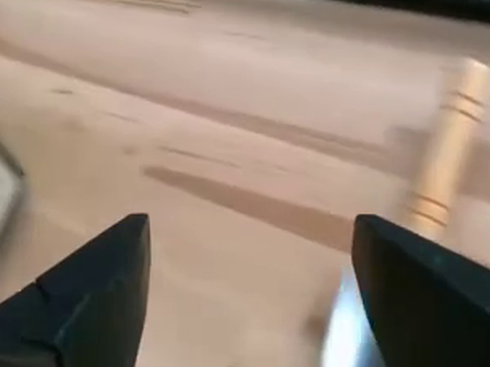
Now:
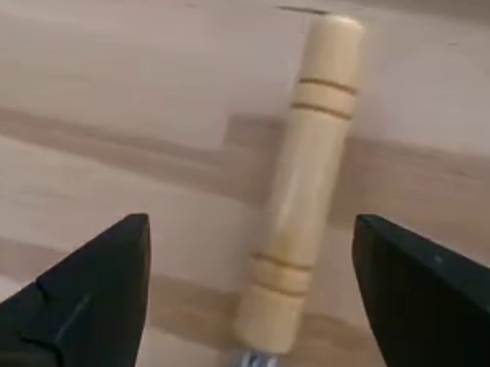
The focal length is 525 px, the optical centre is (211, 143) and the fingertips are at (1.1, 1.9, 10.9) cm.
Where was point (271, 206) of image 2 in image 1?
[421, 177]
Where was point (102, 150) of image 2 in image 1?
[309, 141]
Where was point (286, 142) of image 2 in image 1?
[434, 133]
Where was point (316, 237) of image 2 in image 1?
[453, 190]
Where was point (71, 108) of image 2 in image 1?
[290, 116]
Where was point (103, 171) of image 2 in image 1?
[309, 154]
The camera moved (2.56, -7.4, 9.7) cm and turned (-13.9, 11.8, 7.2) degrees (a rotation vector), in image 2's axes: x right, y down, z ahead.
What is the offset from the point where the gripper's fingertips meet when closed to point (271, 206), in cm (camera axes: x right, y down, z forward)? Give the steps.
Match in image 1: (421, 177)
Lens distortion: small
Corrected for the turn = (421, 177) rotated by (13.9, -11.8, -7.2) degrees = (301, 31)
Disparity in y = 31 − 206 = -175 px
Pixels from centre = 31 − 143 = -112 px
Depth = (focal length × move down − pixels from centre × move ahead) / disparity = (525 × (-7.4) − (-112) × 9.7) / (-175) = (-3885 − (-1086.4)) / (-175) = -2798.6 / (-175) = 16.0 cm
Right of the camera = (x − centre x) × depth / focal length = (271 − 211) × 16.0 / 525 = 1.8 cm
Down from the camera = (y − centre y) × depth / focal length = (206 − 143) × 16.0 / 525 = 1.9 cm
From the fingertips = (right, down, depth) − fingertips = (1.8, 1.9, 16.0) − (1.1, 1.9, 10.9) = (0.7, 0.0, 5.1) cm
Would the fingertips close on that exact spot? no
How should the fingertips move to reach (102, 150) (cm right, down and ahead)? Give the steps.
Match in image 1: (309, 141)
Lens distortion: small
Corrected for the turn = (309, 141) rotated by (13.9, -11.8, -7.2) degrees = (192, 6)
Disparity in y = 6 − 150 = -144 px
Pixels from centre = 6 − 143 = -137 px
Depth = (focal length × move down − pixels from centre × move ahead) / disparity = (525 × (-7.4) − (-137) × 9.7) / (-144) = (-3885 − (-1328.9)) / (-144) = -2556.1 / (-144) = 17.8 cm
Right of the camera = (x − centre x) × depth / focal length = (102 − 211) × 17.8 / 525 = -3.7 cm
Down from the camera = (y − centre y) × depth / focal length = (150 − 143) × 17.8 / 525 = 0.2 cm
From the fingertips = (right, down, depth) − fingertips = (-3.7, 0.2, 17.8) − (1.1, 1.9, 10.9) = (-4.8, -1.7, 6.9) cm
Would the fingertips close on that exact spot? no
